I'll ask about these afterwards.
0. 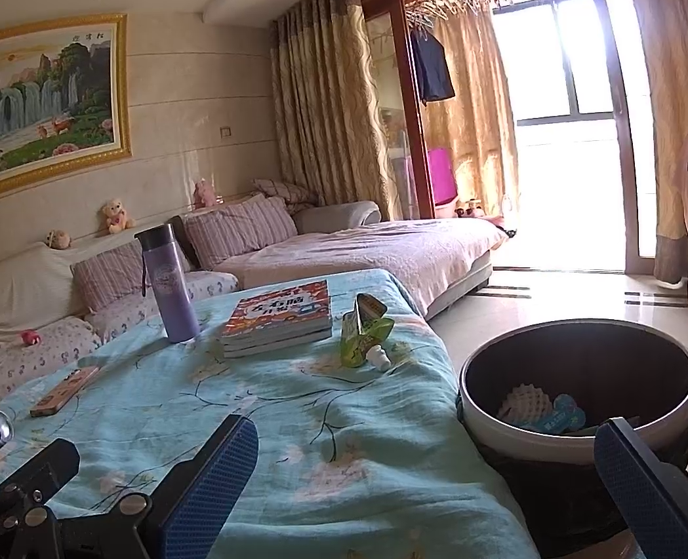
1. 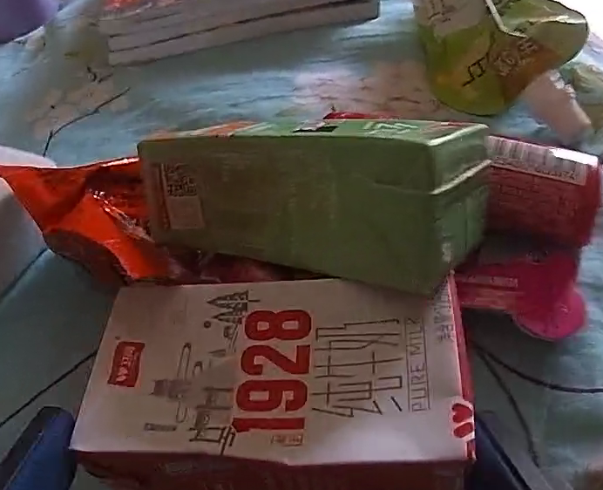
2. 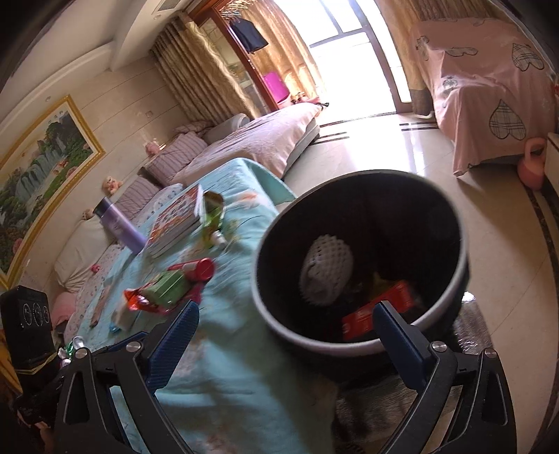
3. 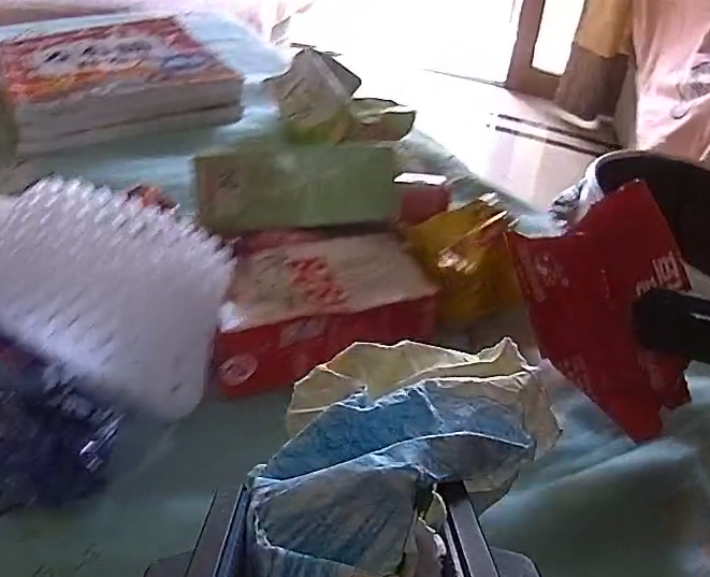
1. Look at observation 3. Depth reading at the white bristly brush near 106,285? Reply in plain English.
The photo places the white bristly brush near 106,285 at a depth of 0.6ft.
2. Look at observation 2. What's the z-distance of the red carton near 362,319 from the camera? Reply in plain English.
The red carton near 362,319 lies at roughly 0.7ft from the camera.
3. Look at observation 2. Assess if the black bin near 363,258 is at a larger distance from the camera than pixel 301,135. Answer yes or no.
no
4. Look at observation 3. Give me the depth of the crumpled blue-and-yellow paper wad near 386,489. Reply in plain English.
The crumpled blue-and-yellow paper wad near 386,489 sits 0.3ft from the camera.
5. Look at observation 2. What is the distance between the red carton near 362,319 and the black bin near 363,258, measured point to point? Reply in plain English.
The distance of the red carton near 362,319 from the black bin near 363,258 is about 0.4ft.
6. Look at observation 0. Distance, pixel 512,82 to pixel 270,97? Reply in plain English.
The direct distance between pixel 512,82 and pixel 270,97 works out to 7.1ft.
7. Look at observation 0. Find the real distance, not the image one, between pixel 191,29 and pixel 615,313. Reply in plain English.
A string stretched from pixel 191,29 to pixel 615,313 would measure 11.0ft.
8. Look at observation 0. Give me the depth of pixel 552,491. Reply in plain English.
Pixel 552,491 is at a depth of 0.7ft.
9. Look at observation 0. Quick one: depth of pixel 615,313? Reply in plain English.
The distance from the camera to pixel 615,313 is 4.8ft.
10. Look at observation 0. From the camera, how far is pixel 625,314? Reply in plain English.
The camera sees pixel 625,314 at a depth of 4.7ft.
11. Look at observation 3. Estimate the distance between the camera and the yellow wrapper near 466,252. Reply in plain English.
In camera coordinates, the yellow wrapper near 466,252 has a depth of 0.9ft.
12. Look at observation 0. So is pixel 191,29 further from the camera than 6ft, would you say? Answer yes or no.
yes
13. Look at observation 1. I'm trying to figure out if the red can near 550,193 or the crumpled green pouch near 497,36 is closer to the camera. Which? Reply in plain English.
Of the red can near 550,193 and the crumpled green pouch near 497,36, the lower depth value goes to the red can.
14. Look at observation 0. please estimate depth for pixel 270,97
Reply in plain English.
The distance from the camera to pixel 270,97 is 10.2ft.
